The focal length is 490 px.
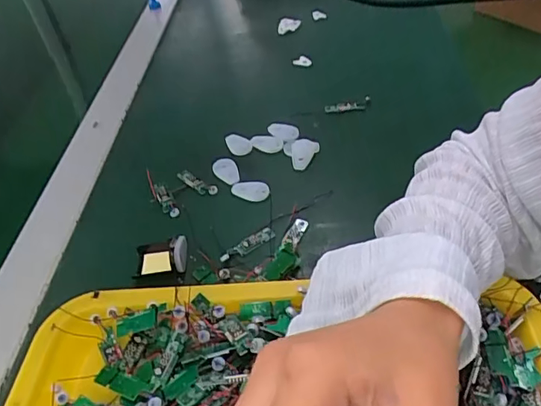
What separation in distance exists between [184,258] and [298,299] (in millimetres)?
112

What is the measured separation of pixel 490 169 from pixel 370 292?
140 mm

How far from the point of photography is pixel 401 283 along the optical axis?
22.1cm

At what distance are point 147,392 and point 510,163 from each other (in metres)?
0.261

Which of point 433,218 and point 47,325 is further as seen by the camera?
point 47,325

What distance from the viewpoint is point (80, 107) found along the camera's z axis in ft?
5.095

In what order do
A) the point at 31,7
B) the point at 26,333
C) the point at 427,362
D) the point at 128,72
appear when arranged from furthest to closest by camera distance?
the point at 31,7 > the point at 128,72 > the point at 26,333 > the point at 427,362

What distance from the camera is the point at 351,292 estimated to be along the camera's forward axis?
0.838 feet

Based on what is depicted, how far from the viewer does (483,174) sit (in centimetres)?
31.7

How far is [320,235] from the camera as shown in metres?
0.416

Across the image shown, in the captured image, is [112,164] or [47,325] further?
[112,164]

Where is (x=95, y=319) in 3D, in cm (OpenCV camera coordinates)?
(-12.2, 8.1, 35.1)

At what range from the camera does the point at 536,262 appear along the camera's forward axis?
325mm

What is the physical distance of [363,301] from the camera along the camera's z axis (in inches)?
9.39

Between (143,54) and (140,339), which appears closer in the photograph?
(140,339)

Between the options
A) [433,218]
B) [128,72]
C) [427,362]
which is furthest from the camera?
[128,72]

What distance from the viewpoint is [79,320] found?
346mm

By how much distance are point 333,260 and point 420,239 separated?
58mm

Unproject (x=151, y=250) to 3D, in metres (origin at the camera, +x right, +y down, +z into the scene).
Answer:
(-0.099, 0.040, 0.419)

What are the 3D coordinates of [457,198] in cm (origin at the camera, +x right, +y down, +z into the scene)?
(11.4, -0.3, 29.7)

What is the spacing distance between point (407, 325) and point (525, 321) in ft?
0.490

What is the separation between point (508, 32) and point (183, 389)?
134.2 cm

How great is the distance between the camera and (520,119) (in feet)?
0.955
